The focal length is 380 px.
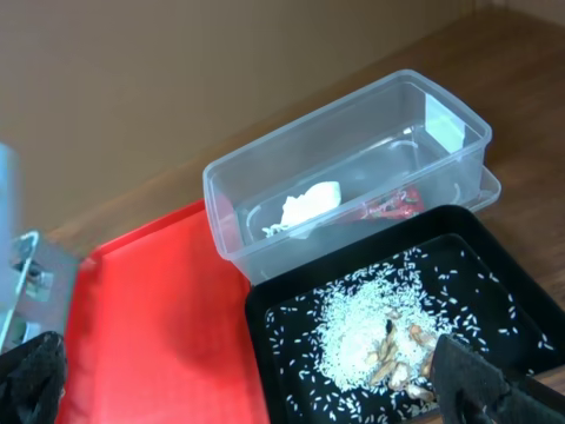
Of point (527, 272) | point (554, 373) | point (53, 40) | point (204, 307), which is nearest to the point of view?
point (554, 373)

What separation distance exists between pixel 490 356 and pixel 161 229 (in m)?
0.49

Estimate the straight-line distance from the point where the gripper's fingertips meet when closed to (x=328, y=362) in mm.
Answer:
337

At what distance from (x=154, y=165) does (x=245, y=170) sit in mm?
293

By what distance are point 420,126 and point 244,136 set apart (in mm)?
331

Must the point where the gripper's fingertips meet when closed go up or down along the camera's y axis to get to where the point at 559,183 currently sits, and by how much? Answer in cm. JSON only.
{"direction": "up", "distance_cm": 6.7}

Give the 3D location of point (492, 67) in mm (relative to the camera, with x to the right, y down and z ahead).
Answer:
(325, -225, 621)

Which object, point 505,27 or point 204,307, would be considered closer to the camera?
point 204,307

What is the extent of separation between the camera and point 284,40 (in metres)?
0.67

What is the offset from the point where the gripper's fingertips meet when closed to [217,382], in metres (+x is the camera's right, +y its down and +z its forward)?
(-0.066, 0.160, 0.336)

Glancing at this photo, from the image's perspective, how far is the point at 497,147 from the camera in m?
0.52

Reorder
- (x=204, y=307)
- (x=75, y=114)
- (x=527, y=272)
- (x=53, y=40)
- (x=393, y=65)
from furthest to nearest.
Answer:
1. (x=393, y=65)
2. (x=75, y=114)
3. (x=53, y=40)
4. (x=204, y=307)
5. (x=527, y=272)

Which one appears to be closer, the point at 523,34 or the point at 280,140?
the point at 280,140

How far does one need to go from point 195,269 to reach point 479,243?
0.36 m

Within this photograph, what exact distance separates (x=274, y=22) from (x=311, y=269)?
1.425 ft

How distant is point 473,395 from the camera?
82mm

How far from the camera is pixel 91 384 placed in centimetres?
48.4

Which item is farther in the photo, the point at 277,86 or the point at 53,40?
the point at 277,86

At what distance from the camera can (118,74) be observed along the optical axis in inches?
24.56

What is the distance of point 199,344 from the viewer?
0.47 m

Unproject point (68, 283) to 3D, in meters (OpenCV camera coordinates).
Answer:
(-0.354, 0.118, 0.601)

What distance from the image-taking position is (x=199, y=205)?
0.63m

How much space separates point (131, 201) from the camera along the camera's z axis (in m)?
0.73

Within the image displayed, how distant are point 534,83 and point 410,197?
0.30 metres

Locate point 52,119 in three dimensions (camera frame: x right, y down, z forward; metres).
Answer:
(-0.407, -0.164, 0.638)

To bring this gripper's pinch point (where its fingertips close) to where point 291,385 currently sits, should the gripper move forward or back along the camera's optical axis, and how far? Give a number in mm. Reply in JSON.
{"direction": "forward", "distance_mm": 305}

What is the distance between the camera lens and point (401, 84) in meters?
0.52
